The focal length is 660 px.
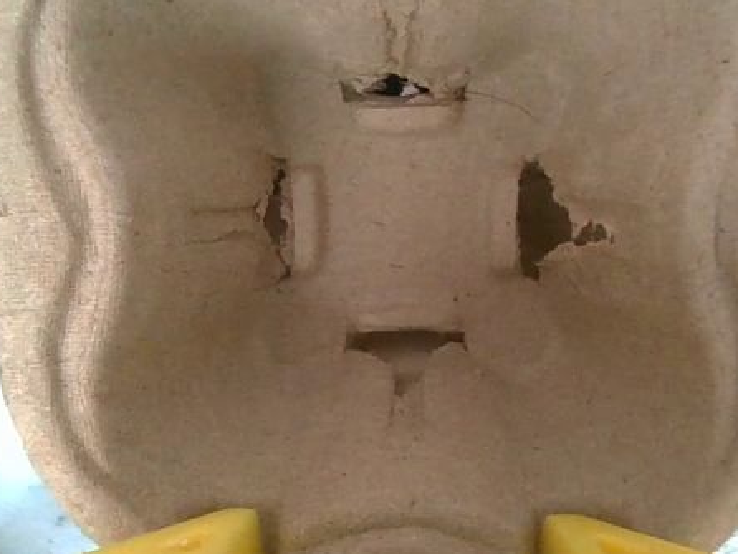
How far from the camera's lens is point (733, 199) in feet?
0.27

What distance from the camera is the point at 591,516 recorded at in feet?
0.28

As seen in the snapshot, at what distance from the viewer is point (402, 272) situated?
140 mm

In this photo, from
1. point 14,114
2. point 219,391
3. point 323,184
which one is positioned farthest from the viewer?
point 323,184

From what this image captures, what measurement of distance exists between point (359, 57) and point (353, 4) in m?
0.01

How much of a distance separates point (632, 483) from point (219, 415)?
61 mm

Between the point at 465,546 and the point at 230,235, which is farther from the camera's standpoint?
the point at 230,235

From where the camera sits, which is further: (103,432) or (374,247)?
(374,247)

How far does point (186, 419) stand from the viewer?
0.316ft

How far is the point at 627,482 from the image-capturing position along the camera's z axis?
0.09 metres

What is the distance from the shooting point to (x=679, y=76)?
88mm

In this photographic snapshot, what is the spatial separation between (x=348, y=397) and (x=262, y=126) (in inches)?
2.15

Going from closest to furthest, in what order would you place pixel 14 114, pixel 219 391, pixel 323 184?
pixel 14 114, pixel 219 391, pixel 323 184

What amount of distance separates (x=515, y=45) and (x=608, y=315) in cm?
4.8

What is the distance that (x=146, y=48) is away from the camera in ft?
0.31

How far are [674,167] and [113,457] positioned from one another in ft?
0.28

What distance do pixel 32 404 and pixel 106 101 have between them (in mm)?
40

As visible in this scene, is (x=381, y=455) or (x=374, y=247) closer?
(x=381, y=455)

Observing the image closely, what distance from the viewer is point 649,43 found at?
9.1 centimetres

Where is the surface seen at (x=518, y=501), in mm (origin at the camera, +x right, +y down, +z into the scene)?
(20, 30, 86)

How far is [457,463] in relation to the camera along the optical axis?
0.295 ft

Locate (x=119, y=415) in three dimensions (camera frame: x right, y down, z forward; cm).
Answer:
(-3.4, 1.9, 8.9)

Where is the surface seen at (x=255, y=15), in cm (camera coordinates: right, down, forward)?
(-1.8, -4.1, 10.4)
